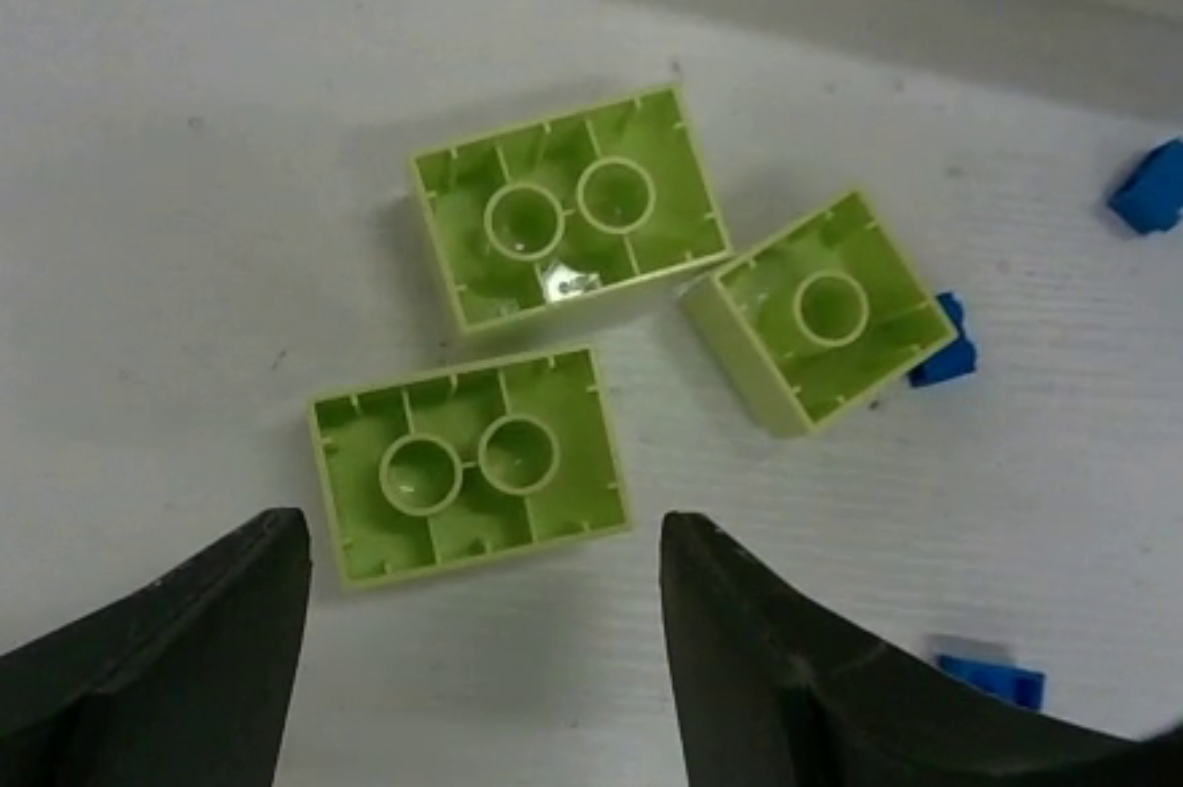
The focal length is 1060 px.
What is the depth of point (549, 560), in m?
0.189
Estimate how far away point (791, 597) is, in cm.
10.9
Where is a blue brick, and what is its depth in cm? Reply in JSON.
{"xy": [1168, 178], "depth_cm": 20.0}
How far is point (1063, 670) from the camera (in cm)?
19.7
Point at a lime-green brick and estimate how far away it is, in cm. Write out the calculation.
Pixel: (816, 318)
Endpoints: (728, 375), (904, 260)
Size in pixels = √((904 - 728)² + (375 - 260)²) = 210 px
True size ≈ 3.5 cm
Distance = focal length · true size / size in pixels = 1060 · 3.5 / 210 = 17.7 cm
